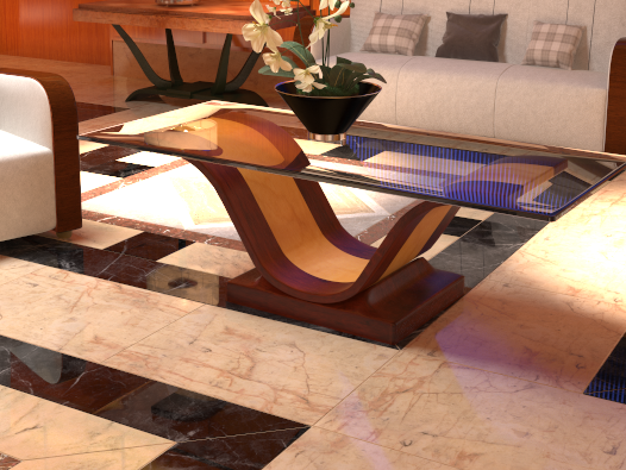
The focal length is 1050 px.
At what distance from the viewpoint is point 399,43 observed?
5.57 m

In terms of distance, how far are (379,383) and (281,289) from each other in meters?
0.52

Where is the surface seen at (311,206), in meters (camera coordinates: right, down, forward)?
(-0.01, -0.10, 3.50)

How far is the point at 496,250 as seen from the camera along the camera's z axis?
381cm

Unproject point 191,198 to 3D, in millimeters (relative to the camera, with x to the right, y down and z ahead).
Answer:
(-510, -154, 4398)

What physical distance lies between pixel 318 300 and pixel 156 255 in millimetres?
828

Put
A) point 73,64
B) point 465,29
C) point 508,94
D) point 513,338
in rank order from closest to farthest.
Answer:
point 513,338
point 508,94
point 465,29
point 73,64

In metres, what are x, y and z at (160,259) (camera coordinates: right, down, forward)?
(-0.53, 0.09, 3.67)

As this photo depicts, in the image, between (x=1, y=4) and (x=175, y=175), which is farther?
(x=1, y=4)

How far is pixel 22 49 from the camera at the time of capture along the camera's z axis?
8.11m

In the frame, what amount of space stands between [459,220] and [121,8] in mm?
2796

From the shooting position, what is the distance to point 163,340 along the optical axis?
3.02 metres

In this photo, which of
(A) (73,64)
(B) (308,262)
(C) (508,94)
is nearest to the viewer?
(B) (308,262)

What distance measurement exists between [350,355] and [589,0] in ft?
9.87

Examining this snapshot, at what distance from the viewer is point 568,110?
4.98 metres

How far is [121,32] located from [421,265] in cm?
344

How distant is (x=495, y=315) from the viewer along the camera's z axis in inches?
127

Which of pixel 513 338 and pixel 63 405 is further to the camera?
pixel 513 338

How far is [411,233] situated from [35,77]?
5.10 feet

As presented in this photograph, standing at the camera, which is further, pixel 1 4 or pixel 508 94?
pixel 1 4

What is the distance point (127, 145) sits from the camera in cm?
320

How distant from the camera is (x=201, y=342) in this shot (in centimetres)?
302

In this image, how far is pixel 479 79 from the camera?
5.18 meters
